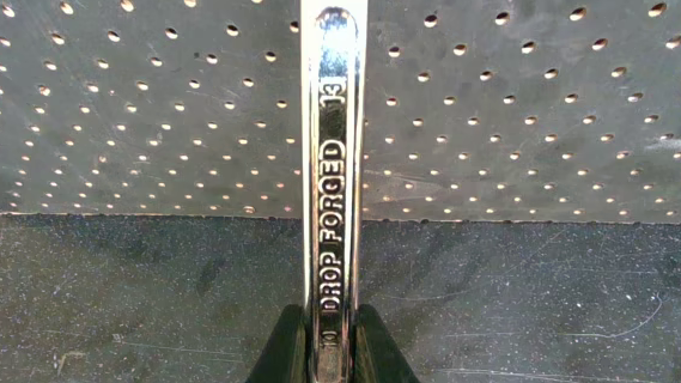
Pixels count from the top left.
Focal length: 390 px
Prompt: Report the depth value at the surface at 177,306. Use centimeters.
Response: 24.2 cm

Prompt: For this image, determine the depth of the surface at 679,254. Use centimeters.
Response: 24.0 cm

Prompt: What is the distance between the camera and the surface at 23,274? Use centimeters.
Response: 25.9 cm

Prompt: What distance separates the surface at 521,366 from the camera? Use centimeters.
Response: 21.5 cm

